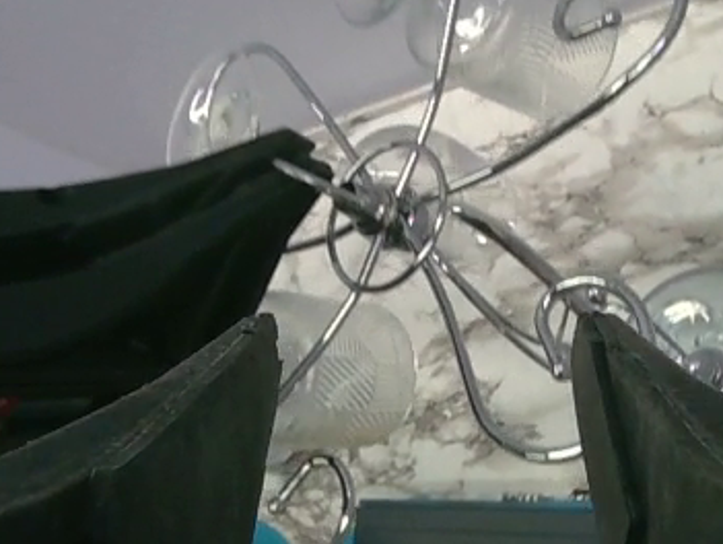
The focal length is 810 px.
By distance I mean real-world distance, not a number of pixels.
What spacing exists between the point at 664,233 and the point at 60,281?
447 mm

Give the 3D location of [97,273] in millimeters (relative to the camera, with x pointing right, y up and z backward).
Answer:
(-72, 0, -234)

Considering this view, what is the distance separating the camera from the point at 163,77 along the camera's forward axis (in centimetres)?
84.2

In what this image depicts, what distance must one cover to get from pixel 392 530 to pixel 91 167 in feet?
2.154

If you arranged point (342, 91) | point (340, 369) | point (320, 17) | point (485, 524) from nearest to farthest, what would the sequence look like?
point (340, 369) → point (485, 524) → point (320, 17) → point (342, 91)

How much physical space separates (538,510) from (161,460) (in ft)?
1.537

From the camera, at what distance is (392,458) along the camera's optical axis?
2.241 ft

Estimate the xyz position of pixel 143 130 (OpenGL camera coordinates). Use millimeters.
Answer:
(-251, 165, -965)

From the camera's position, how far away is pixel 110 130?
97.4 cm

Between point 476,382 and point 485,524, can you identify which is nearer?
point 485,524

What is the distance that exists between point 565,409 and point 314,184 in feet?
1.225

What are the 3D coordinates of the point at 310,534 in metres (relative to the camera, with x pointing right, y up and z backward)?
(-0.043, -0.228, -0.727)

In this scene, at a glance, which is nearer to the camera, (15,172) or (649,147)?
(649,147)

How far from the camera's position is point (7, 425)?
21.8cm

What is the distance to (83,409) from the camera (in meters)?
0.234

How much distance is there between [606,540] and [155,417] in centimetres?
7.2

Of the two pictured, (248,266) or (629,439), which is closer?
(629,439)

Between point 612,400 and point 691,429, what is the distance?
0.103 feet

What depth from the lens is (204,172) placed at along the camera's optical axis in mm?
260

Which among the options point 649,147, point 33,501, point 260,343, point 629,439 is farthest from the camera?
point 649,147

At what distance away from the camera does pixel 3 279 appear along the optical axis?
234 mm

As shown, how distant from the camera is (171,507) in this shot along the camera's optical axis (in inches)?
3.94

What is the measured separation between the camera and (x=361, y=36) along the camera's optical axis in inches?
28.83
